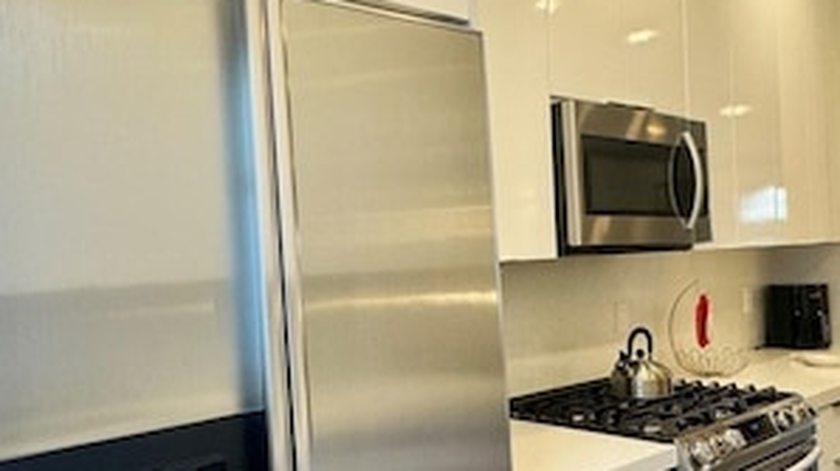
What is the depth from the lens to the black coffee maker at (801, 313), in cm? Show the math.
Opposite edges: (762, 318), (830, 318)
Real span across the line of sight: about 30.2 cm
Span in pixels = 830 - 762 = 68 px
Focal length: about 820 px
Distance from the camera = focal length * real span / span in pixels = 820 * 30.2 / 68 = 364.2 cm
